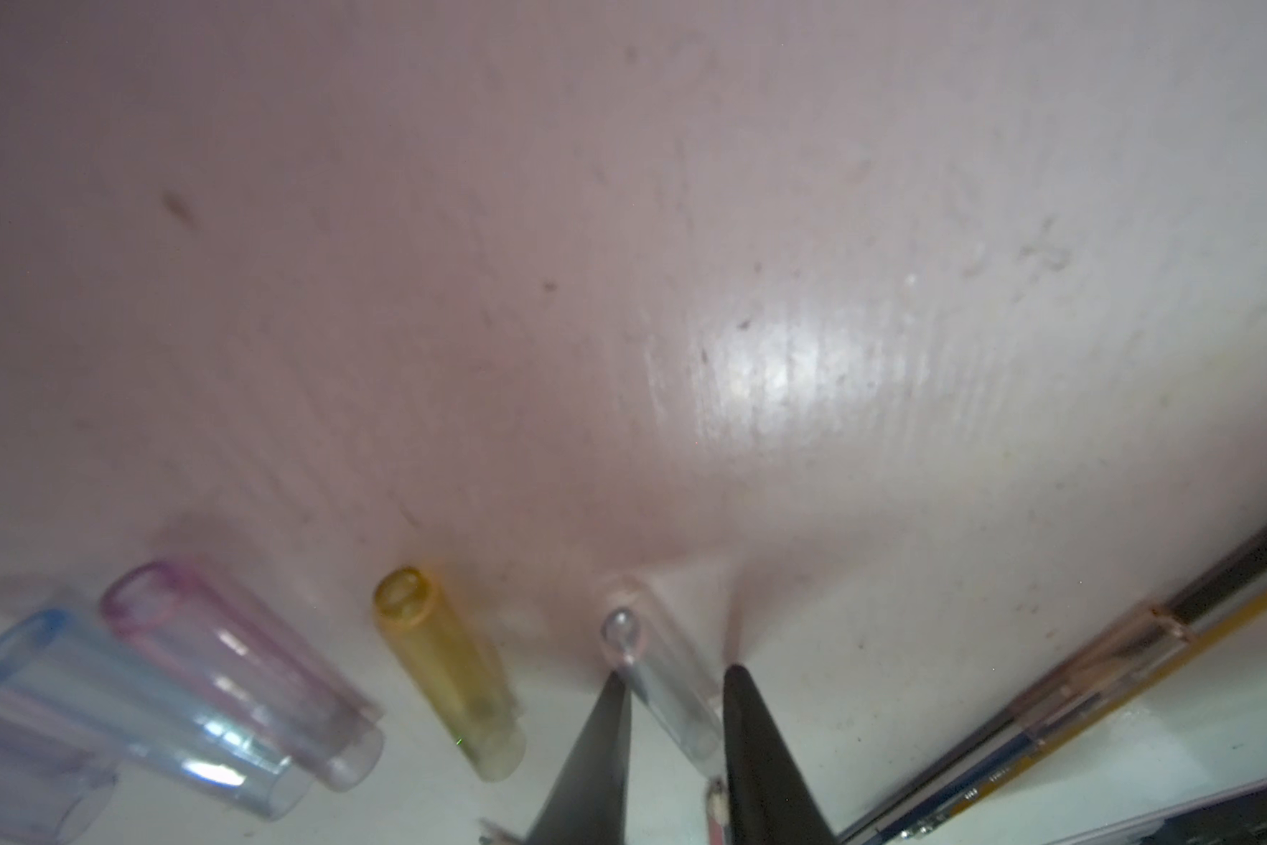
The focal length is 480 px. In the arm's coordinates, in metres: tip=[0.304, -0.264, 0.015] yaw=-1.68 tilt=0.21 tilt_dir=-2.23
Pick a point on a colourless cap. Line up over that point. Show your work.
Colourless cap: pixel (671, 705)
Going straight down, the gripper lands at: (675, 679)
Offset right in the picture ≈ -0.001 m
Offset up in the picture ≈ -0.008 m
Picture right, in the arm's axes = (cos(yaw), sin(yaw)) = (cos(-1.68), sin(-1.68)) = (-0.109, -0.994)
Picture up, in the arm's axes = (-sin(yaw), cos(yaw)) = (0.994, -0.109)
Move = offset right × picture right + offset up × picture up = -0.001 × (-0.109, -0.994) + (-0.008) × (0.994, -0.109) = (-0.008, 0.002) m
Target = tip + move = (0.304, -0.264) + (-0.008, 0.002) = (0.296, -0.262) m
Length of the move = √((-0.008)² + 0.002²) = 0.008 m
Lined up before the move (within 0.02 m)? 0.008 < 0.02, so yes
